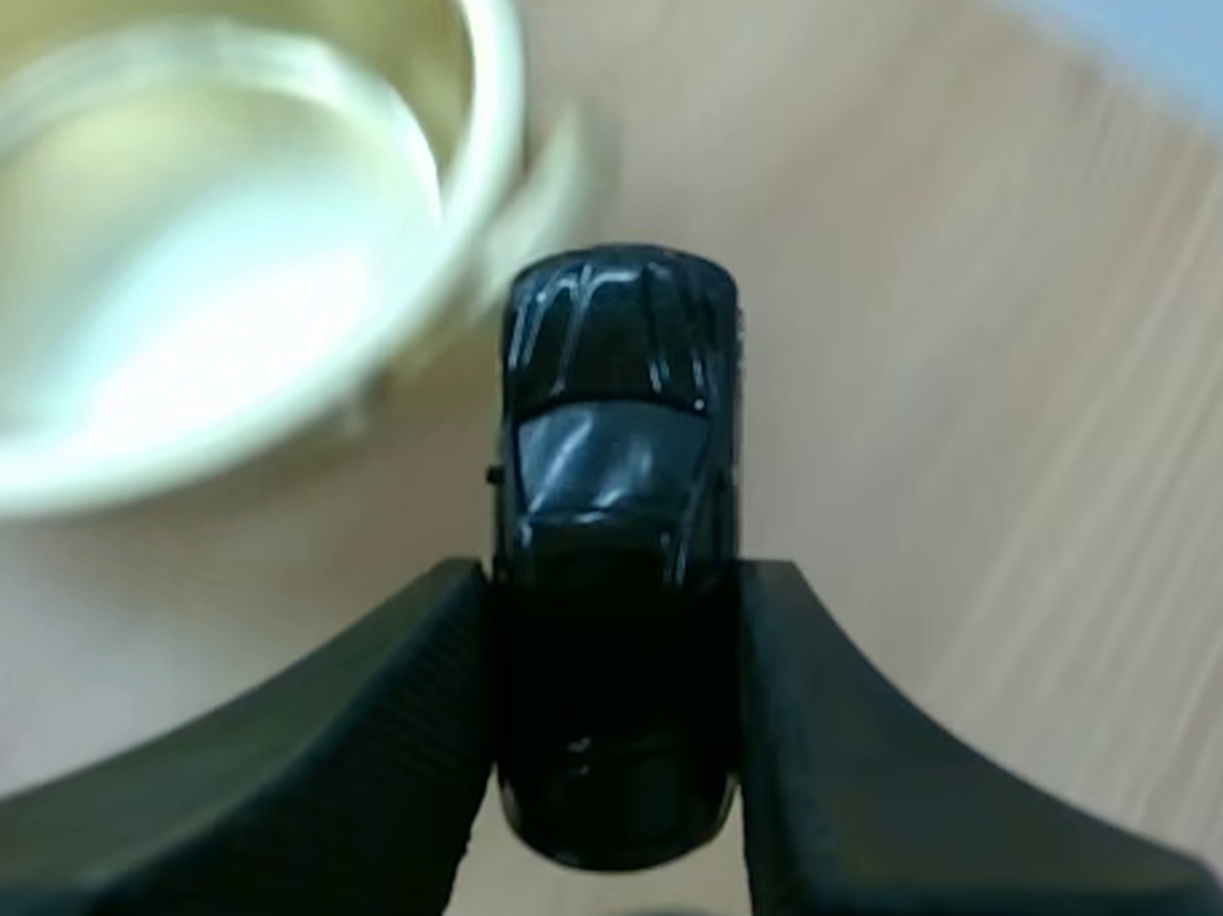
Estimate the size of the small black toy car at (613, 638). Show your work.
Physical size ≈ 6.9 cm
Edge pixels: (610, 869), (619, 245)
Size in pixels = √((619 − 610)² + (869 − 245)²) = 624 px
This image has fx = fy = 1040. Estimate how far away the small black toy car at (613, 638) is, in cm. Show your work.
Depth = focal length × physical size ÷ size in pixels = 1040 × 6.9 ÷ 624 = 11.5 cm
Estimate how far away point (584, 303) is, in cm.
11.8
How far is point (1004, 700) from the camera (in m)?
0.234
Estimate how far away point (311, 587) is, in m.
0.224
